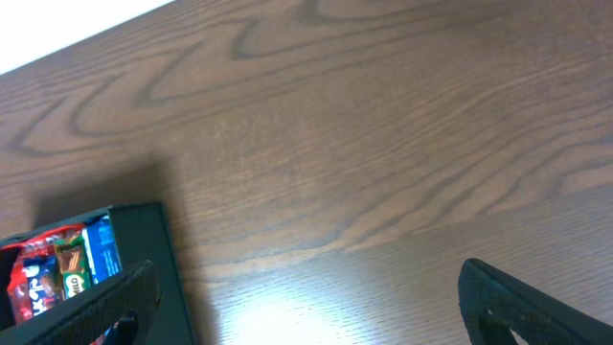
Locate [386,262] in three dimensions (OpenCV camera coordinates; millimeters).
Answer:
(88, 97, 331)

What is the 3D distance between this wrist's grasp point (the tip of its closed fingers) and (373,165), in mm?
255

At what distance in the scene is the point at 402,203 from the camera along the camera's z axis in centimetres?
32.9

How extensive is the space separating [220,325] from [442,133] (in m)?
0.329

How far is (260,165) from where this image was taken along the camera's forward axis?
1.173ft

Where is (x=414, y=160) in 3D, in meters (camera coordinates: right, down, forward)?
(0.117, -0.011, 0.328)

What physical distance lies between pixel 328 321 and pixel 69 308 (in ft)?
1.033

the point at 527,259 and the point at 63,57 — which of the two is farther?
the point at 63,57

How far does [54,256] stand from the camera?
0.348m

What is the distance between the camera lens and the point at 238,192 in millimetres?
361

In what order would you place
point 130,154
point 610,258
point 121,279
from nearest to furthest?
point 121,279 < point 610,258 < point 130,154

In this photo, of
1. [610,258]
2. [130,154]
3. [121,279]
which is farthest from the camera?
[130,154]

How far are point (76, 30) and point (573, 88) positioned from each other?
1.882ft

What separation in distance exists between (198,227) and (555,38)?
430 millimetres

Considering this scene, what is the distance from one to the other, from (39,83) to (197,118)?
0.777ft

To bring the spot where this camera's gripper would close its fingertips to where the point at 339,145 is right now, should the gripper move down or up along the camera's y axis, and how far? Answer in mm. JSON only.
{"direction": "up", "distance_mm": 63}

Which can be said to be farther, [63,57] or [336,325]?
[63,57]

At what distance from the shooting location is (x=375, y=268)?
33.2cm

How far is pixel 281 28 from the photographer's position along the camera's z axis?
0.357m

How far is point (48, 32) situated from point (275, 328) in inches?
18.19

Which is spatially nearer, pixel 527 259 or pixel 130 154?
pixel 527 259

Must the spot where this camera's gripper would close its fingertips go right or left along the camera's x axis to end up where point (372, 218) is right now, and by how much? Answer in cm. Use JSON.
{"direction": "right", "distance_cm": 7.4}

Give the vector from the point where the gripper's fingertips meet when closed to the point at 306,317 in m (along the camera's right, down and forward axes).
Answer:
(0.003, 0.128, 0.249)

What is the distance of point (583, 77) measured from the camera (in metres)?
0.302

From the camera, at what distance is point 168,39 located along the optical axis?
0.381 m

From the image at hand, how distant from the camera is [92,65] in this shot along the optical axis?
0.399 m

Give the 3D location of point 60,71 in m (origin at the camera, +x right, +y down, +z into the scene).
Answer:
(-0.322, -0.132, 0.407)
